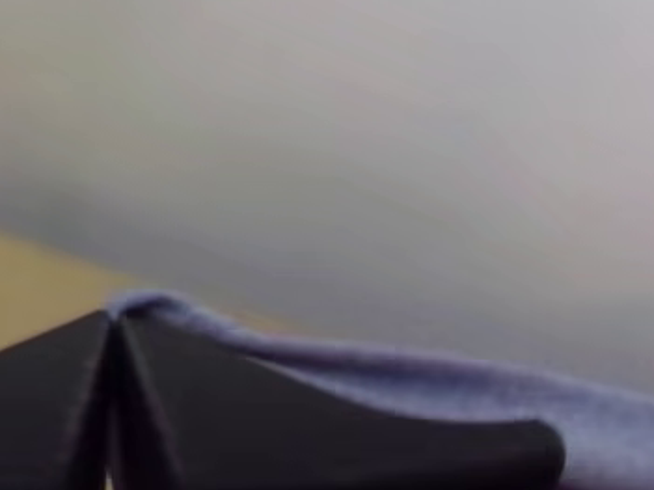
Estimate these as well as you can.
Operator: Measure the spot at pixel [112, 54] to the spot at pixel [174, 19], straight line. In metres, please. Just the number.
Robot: 0.069
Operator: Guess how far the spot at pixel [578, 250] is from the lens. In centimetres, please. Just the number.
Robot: 73.7
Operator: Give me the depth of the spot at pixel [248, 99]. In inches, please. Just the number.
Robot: 23.5
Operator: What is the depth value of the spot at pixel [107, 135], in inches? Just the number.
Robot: 23.6
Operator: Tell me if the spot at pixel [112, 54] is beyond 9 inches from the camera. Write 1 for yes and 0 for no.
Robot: 1
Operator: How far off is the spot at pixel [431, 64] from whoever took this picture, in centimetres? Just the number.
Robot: 60.1
